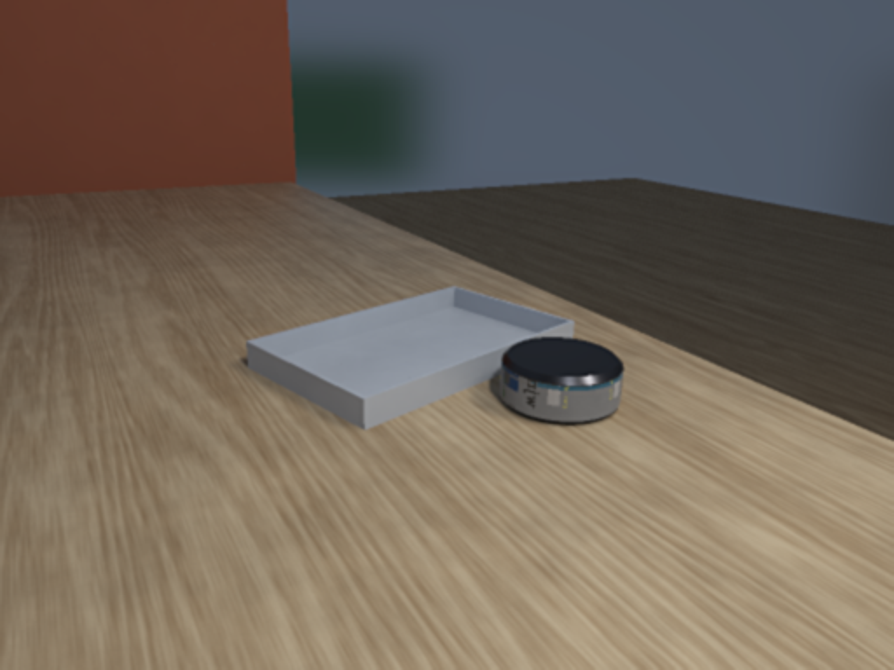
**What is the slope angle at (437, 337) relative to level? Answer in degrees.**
0°

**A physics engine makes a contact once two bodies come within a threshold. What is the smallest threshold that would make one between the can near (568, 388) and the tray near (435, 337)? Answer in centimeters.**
1.7 cm

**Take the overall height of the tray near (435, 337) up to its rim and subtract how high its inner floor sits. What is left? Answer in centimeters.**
2.0 cm

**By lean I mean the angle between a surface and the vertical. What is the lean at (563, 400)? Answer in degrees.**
0°

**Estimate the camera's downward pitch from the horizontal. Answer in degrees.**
20°

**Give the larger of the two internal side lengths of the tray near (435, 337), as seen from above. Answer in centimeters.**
22.6 cm

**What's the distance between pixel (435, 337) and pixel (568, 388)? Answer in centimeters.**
18.7 cm

